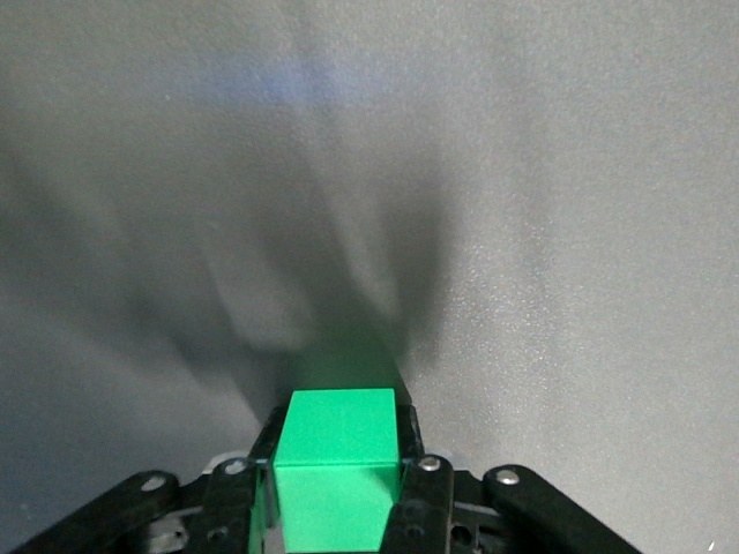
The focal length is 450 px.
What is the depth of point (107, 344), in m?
0.148
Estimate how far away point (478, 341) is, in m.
0.147
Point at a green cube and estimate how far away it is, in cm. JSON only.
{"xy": [337, 458], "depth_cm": 12.3}
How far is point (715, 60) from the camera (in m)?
0.113
